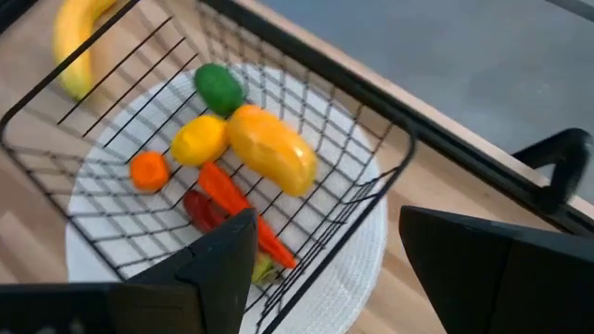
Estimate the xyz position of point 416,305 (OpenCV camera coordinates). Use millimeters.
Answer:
(122, 142, 307)

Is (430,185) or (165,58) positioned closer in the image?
(430,185)

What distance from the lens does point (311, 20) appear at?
1407 mm

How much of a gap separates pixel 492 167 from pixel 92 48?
54.1 cm

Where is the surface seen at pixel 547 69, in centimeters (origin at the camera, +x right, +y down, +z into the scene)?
(107.8, -41.9, 128.0)

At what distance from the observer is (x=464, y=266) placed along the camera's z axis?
71 millimetres

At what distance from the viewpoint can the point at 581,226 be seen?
30.4 cm

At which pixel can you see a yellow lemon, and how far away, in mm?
(200, 138), 327 mm

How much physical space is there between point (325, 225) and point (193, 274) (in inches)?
11.12

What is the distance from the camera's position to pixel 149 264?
0.34 meters

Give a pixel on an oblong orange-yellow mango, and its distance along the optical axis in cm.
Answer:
(270,149), 30.5 cm

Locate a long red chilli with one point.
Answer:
(234,210)

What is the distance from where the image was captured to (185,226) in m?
0.35

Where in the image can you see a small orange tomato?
(148, 171)

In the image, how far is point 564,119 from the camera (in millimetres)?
1220

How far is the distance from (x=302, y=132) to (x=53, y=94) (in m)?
0.35

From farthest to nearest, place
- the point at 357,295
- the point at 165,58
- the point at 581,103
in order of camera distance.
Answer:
the point at 581,103 → the point at 165,58 → the point at 357,295

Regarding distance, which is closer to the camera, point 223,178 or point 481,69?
point 223,178

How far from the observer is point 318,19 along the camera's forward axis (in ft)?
4.64

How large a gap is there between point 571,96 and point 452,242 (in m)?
1.64

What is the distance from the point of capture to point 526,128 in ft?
4.00
